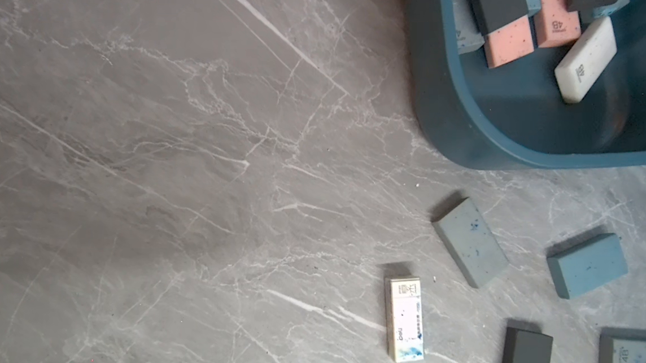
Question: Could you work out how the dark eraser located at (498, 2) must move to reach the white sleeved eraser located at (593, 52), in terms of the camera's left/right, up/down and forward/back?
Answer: right: 6.5 cm / down: 1.6 cm / forward: 2.0 cm

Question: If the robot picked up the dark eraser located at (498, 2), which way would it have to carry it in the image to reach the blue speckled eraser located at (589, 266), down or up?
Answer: down

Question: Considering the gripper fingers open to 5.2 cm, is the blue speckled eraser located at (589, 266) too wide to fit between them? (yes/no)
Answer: no

